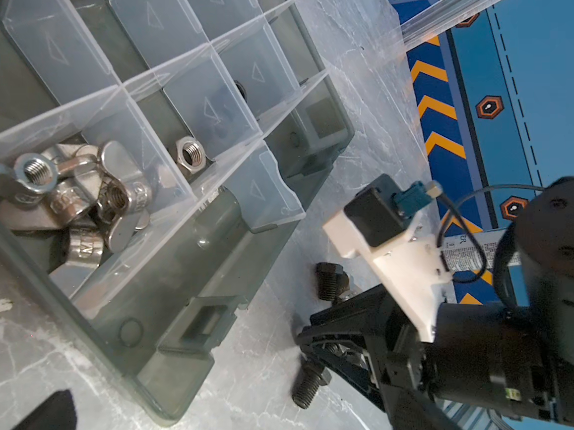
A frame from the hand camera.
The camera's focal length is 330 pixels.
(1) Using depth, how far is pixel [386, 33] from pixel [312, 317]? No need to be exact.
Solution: 58 cm
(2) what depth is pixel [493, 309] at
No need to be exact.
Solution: 22 cm
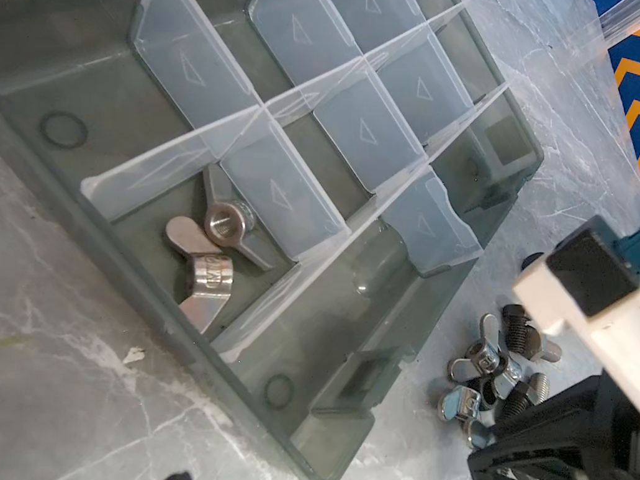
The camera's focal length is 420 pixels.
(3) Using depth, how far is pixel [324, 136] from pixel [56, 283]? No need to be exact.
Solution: 16 cm
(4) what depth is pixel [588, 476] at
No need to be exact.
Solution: 16 cm
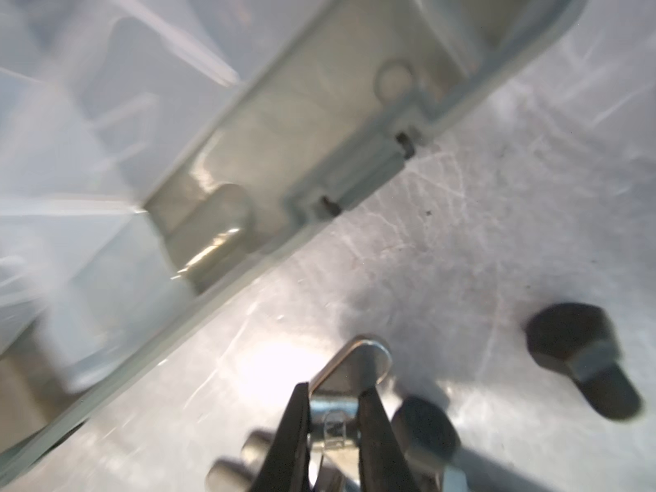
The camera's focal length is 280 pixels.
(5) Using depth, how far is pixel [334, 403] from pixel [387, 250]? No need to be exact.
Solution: 5 cm
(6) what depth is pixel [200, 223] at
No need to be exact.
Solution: 13 cm
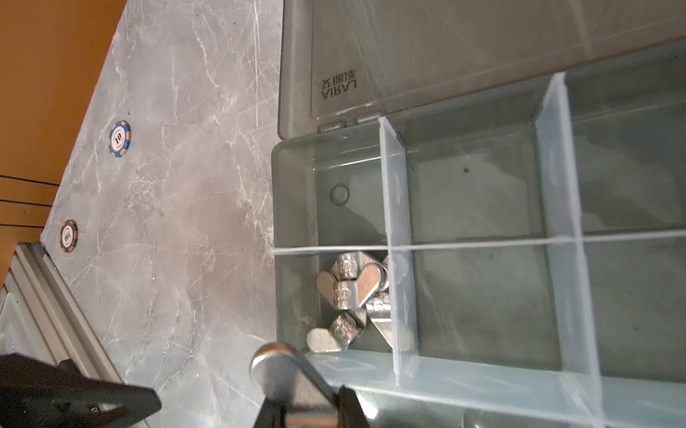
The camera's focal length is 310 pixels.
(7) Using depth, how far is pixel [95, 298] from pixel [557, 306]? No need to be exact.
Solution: 44 cm
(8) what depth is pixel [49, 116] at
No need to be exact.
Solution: 38 cm
